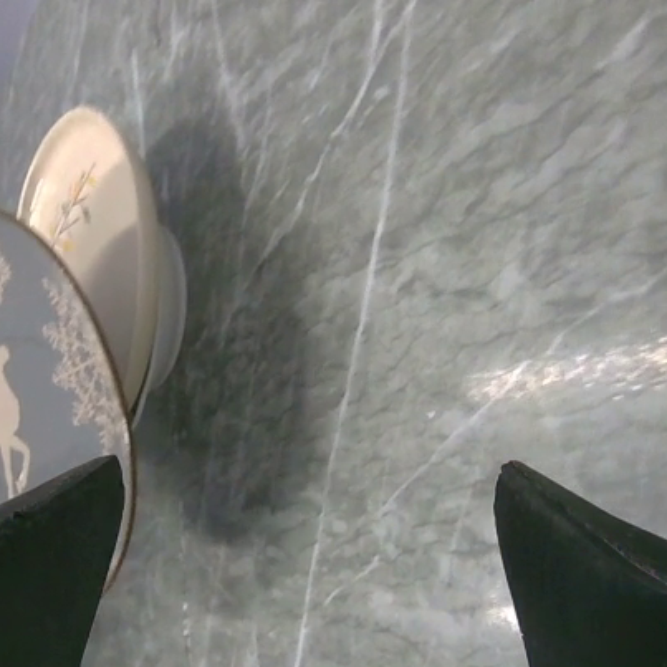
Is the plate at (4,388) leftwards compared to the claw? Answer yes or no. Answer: Yes
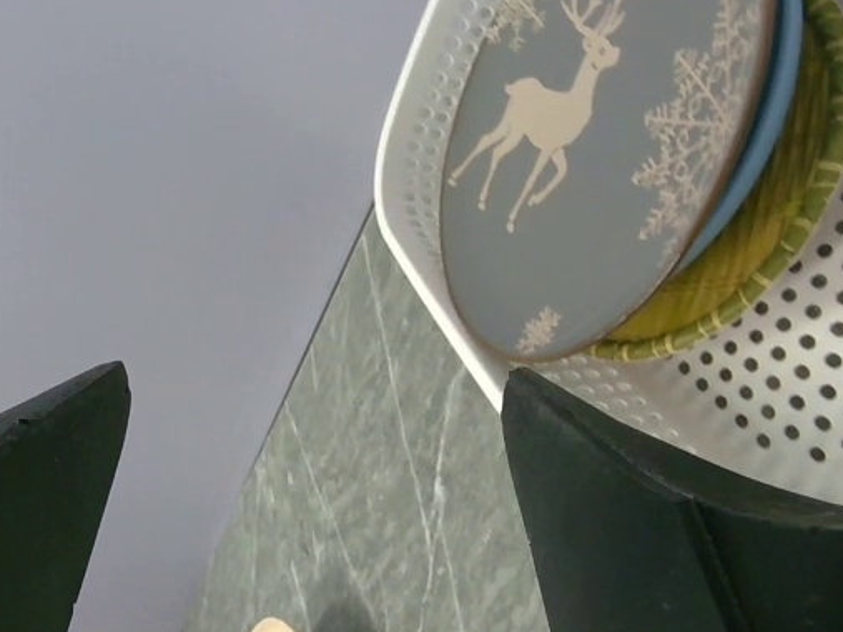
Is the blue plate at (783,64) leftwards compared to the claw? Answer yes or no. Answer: No
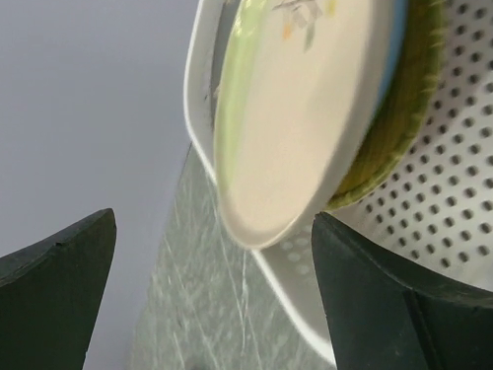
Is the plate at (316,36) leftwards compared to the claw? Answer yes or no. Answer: No
